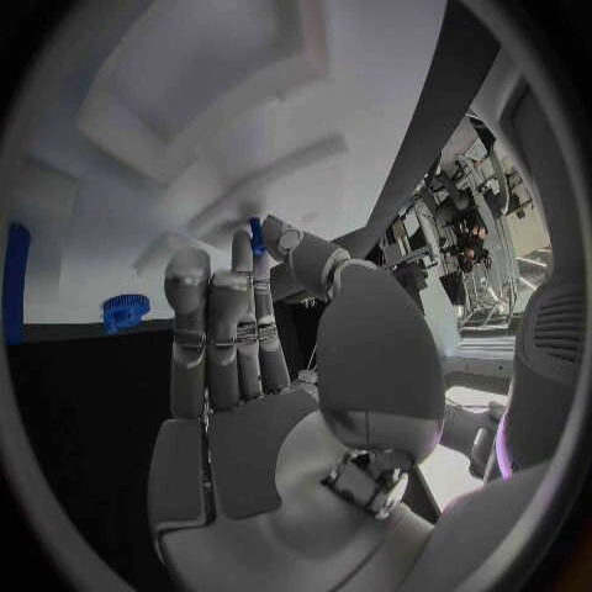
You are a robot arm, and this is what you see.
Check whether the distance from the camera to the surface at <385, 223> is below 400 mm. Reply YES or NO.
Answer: YES.
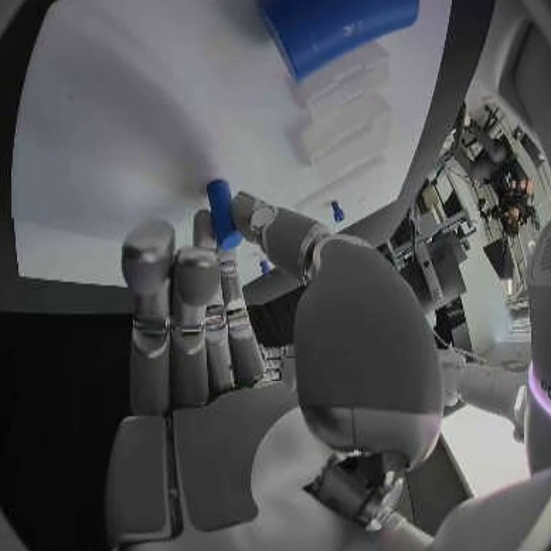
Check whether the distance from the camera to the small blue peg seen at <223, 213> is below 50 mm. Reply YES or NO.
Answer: NO.
